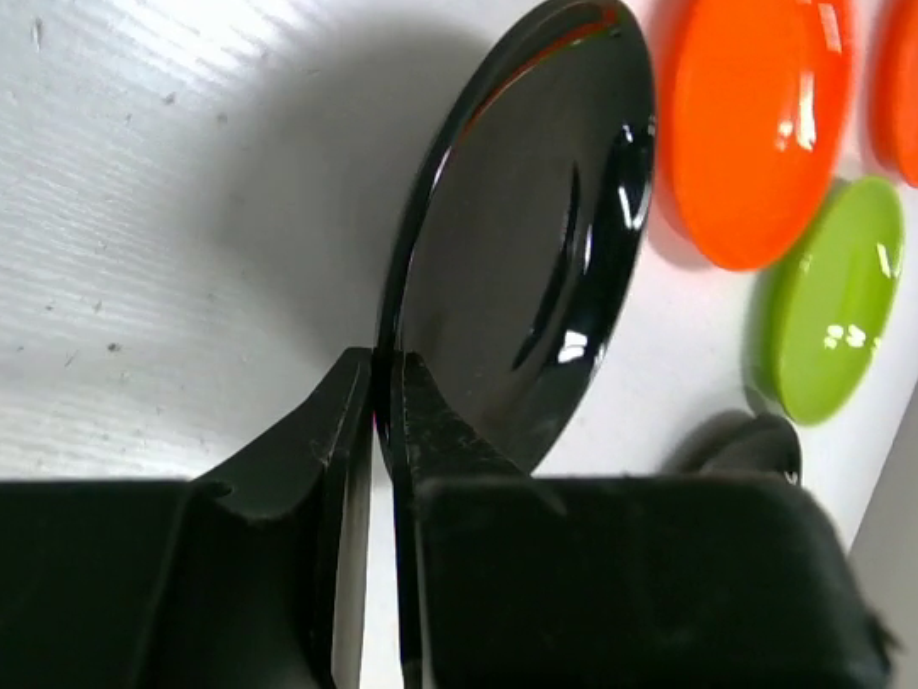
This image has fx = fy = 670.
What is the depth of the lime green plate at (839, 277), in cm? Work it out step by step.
Real span ≈ 14.3 cm
Opposite edges: (796, 422), (866, 179)
Span in the image = sqrt((866 - 796)^2 + (422 - 179)^2) = 253 px
Distance from the camera = focal length * real span / span in the image = 670 * 14.3 / 253 = 37.9 cm
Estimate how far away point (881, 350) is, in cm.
49.2
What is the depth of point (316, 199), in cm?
18.6
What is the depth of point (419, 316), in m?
0.17
